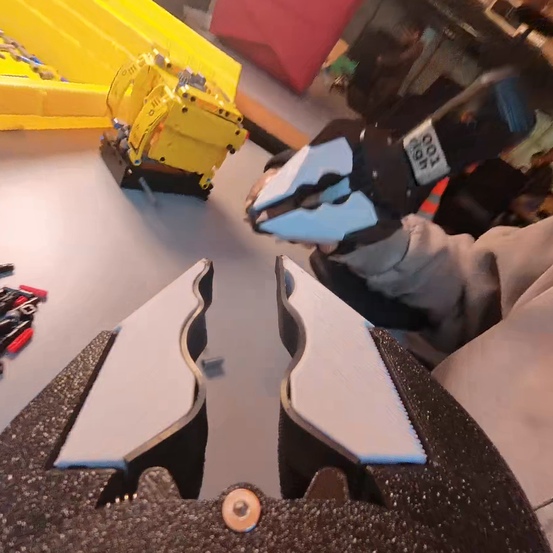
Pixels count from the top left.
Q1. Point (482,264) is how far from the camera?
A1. 411 mm.

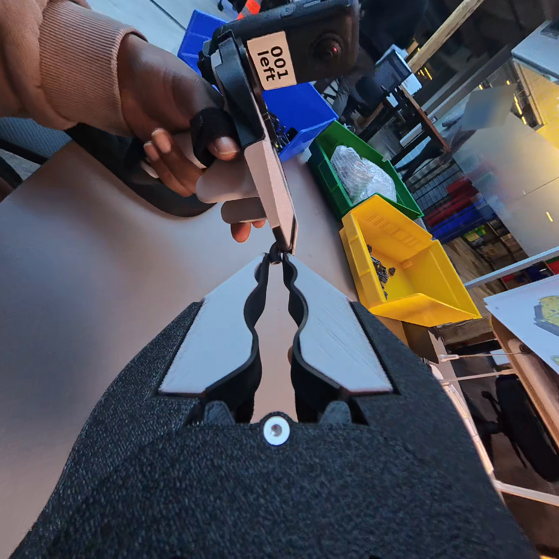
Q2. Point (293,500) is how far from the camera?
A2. 42 mm.

